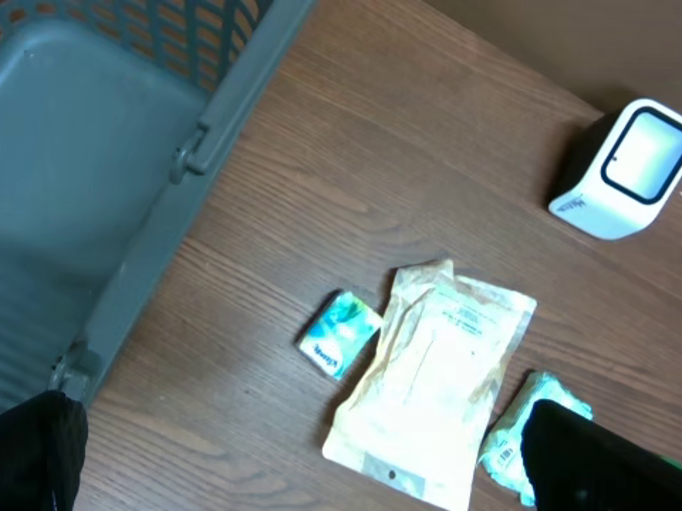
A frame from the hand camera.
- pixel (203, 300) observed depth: 44.3 cm.
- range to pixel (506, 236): 52.9 cm.
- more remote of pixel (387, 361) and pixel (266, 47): Pixel (387, 361).
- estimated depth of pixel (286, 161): 48.2 cm.
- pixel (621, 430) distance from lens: 52.9 cm.
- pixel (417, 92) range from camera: 52.8 cm.
